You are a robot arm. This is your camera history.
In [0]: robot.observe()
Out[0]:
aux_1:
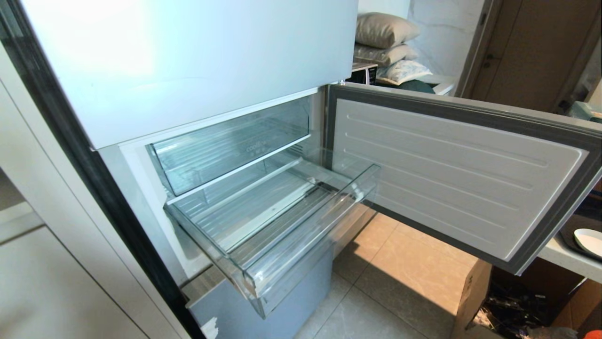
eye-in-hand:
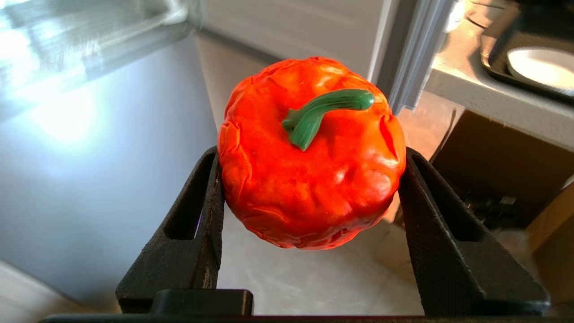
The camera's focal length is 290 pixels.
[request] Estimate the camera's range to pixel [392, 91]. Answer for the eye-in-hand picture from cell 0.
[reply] 0.39 m.
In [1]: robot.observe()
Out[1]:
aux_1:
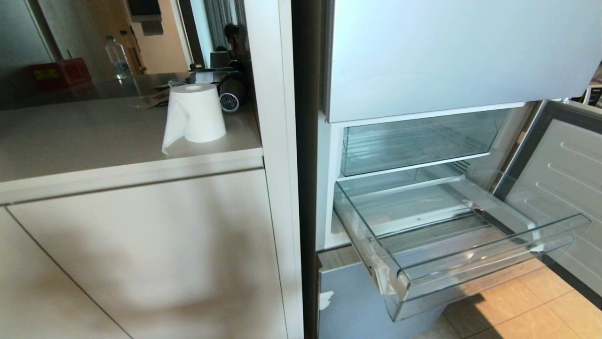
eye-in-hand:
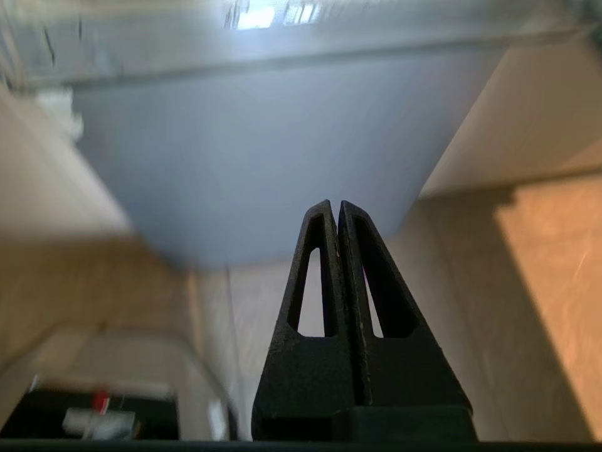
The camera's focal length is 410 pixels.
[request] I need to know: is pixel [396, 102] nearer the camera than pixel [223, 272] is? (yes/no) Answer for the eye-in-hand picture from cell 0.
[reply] Yes.
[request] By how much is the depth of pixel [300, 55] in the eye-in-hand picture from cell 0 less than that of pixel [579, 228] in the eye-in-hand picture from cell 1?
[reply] 0.71 m.
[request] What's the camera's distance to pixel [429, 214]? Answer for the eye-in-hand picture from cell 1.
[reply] 1.19 m.
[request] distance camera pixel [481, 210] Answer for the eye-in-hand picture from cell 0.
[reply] 1.09 m.
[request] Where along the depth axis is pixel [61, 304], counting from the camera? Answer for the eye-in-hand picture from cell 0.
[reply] 0.89 m.
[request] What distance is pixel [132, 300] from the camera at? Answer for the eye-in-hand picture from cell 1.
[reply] 1.06 m.
